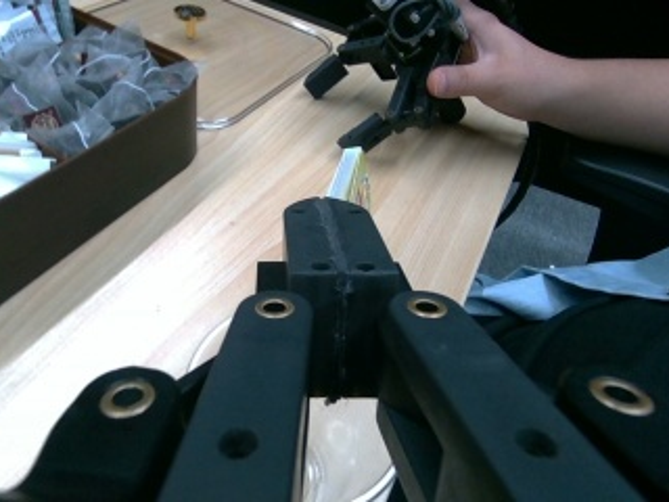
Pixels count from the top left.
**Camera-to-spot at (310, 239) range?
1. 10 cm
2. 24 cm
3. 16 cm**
1

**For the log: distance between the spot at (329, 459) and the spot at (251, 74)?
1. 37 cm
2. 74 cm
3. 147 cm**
1

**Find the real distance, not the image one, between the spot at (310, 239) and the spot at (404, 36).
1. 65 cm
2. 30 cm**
2

